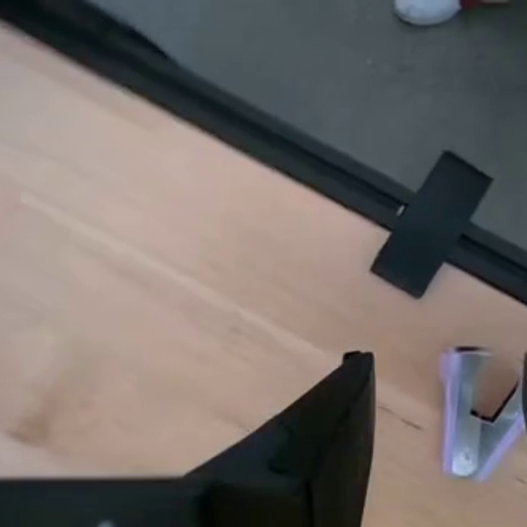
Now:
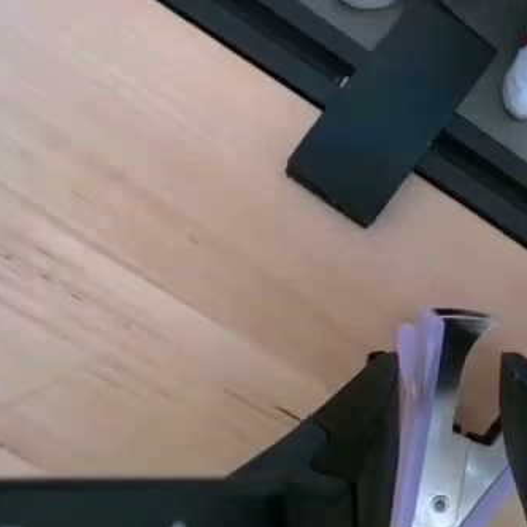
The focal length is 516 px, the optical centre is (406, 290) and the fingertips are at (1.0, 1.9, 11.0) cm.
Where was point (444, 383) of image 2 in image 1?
[464, 388]
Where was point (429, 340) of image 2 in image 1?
[455, 366]
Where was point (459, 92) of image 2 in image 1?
[470, 210]
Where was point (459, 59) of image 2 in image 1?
[468, 189]
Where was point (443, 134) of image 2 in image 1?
[462, 235]
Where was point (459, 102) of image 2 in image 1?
[470, 215]
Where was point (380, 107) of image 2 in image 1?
[422, 227]
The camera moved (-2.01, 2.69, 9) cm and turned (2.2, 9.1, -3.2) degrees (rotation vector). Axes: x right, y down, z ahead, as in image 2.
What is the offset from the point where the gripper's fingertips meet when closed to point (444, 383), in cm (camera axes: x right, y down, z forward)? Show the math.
Match in image 1: (464, 388)
Lens distortion: small
With the camera's turn undone = (464, 388) rotated by (-2.2, -9.1, 3.2) degrees = (376, 409)
Parallax in x = 376 - 444 = -68 px
Pixels from centre = 376 - 406 = -30 px
Depth = (focal length * move right - pixels from centre * move ahead) / parallax = (516 * (-2.01) - (-30) * 9) / (-68) = (-1037.16 - (-270)) / (-68) = -767.16 / (-68) = 11.3 cm
Right of the camera = (x - centre x) * depth / focal length = (444 - 406) * 11.3 / 516 = 0.8 cm
Down from the camera = (y - centre y) * depth / focal length = (383 - 290) * 11.3 / 516 = 2.0 cm
Offset = (right, down, depth) - fingertips = (0.8, 2.0, 11.3) - (1.0, 1.9, 11.0) = (-0.2, 0.1, 0.3) cm
Between the fingers? yes
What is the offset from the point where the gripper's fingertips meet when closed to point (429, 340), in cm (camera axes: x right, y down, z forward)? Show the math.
Match in image 1: (455, 366)
Lens distortion: small
With the camera's turn undone = (455, 366) rotated by (-2.2, -9.1, 3.2) degrees = (368, 387)
Parallax in x = 368 - 429 = -61 px
Pixels from centre = 368 - 406 = -38 px
Depth = (focal length * move right - pixels from centre * move ahead) / parallax = (516 * (-2.01) - (-38) * 9) / (-61) = (-1037.16 - (-342)) / (-61) = -695.16 / (-61) = 11.4 cm
Right of the camera = (x - centre x) * depth / focal length = (429 - 406) * 11.4 / 516 = 0.5 cm
Down from the camera = (y - centre y) * depth / focal length = (340 - 290) * 11.4 / 516 = 1.1 cm
Offset = (right, down, depth) - fingertips = (0.5, 1.1, 11.4) - (1.0, 1.9, 11.0) = (-0.5, -0.8, 0.4) cm
Between the fingers? maybe
